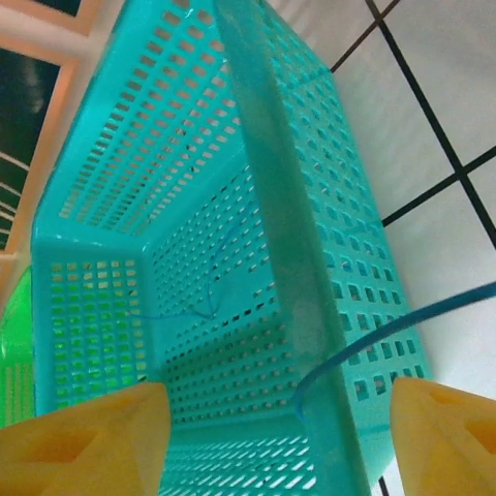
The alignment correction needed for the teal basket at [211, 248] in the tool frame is 50 mm left and 74 mm down.
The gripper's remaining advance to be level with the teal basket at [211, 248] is 233 mm.
